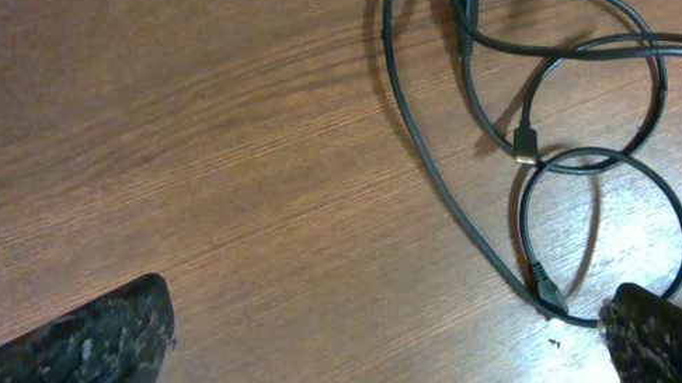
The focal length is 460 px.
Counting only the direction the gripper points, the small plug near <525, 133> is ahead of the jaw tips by 220 mm.
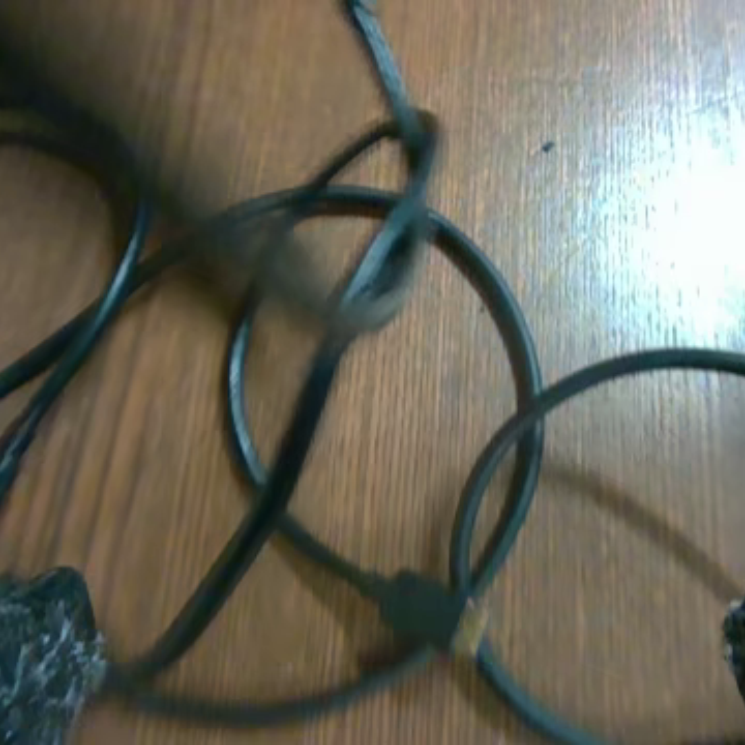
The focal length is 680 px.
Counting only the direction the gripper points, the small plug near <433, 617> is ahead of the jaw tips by 66 mm.
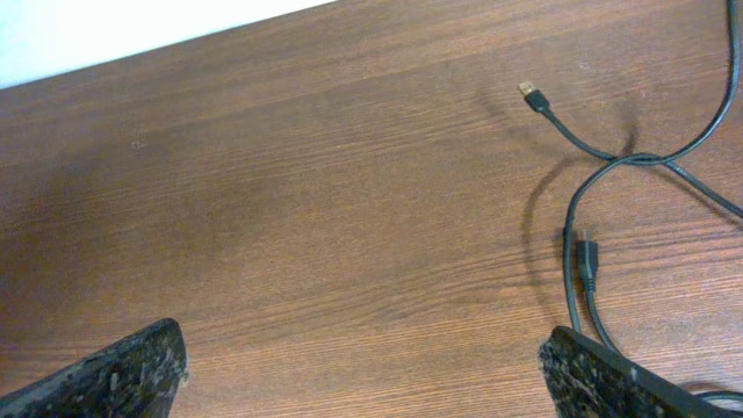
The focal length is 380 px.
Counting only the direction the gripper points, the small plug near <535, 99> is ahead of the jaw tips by 308 mm.
